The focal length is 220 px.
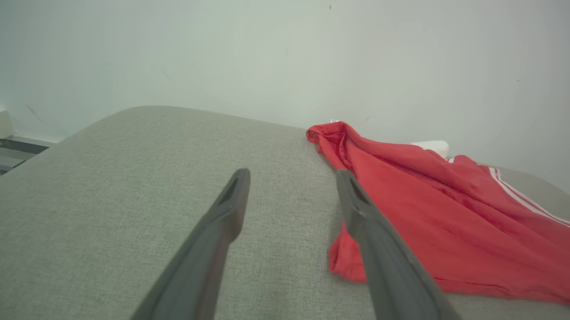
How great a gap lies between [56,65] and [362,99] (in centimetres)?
86.9

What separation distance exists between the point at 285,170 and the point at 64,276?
0.237 m

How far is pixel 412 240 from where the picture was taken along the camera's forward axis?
22.3cm

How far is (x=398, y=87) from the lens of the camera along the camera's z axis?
1.960 ft

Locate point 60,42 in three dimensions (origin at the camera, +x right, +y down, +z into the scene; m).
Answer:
(-0.608, -0.341, 0.544)

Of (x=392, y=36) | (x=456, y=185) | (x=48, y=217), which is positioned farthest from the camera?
(x=392, y=36)

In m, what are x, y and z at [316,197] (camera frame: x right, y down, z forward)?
(0.038, 0.035, 0.266)

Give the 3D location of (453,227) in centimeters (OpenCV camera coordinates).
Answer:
(19.3, 6.8, 24.5)

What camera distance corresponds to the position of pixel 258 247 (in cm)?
20.3

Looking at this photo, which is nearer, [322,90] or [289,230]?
[289,230]

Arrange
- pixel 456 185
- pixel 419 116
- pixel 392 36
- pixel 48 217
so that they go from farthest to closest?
pixel 419 116, pixel 392 36, pixel 456 185, pixel 48 217

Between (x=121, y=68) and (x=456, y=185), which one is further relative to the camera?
(x=121, y=68)

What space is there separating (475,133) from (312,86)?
0.534m

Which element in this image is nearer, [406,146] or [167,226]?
[167,226]

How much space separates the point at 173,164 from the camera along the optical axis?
0.279m

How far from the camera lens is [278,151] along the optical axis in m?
0.342

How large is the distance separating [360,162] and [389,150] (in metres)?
0.049

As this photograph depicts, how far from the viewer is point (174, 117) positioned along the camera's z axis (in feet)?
1.326

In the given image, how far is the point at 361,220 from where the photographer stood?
7.9 cm

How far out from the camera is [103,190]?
23.0 cm

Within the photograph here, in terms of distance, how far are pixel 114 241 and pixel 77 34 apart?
0.674 metres

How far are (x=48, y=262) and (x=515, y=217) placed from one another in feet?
1.688

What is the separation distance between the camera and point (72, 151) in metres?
0.283
